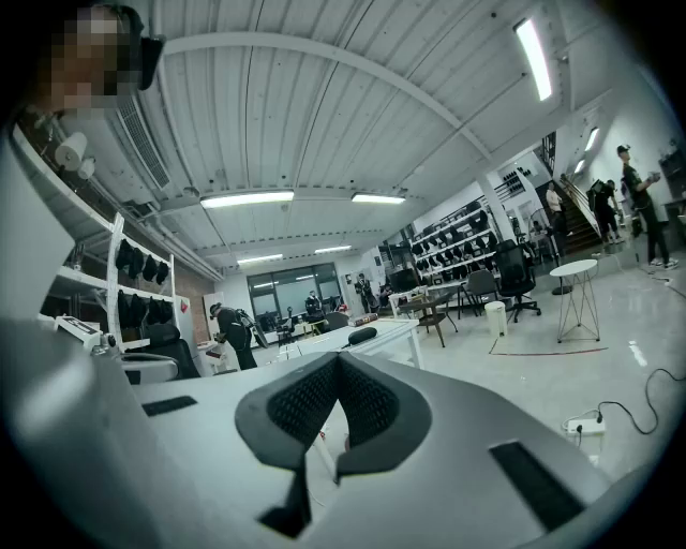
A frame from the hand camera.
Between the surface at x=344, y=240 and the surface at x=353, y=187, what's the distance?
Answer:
2.19 m
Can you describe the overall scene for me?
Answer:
This is a wide fisheye view of a large indoor workspace with a ribbed white ceiling and long bright lights. There are tables, chairs and shelves holding rows of dark items, and several people are standing around the room. A staircase rises on the right side.
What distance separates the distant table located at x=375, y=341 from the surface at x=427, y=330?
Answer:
2.49 m
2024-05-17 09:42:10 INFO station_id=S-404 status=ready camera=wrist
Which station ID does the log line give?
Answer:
Station S-404
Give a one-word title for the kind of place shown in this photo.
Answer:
Workshop
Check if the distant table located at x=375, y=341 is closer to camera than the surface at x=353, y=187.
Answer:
Yes
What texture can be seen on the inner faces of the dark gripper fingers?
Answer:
They have a grid-like pattern of small raised or recessed cells.
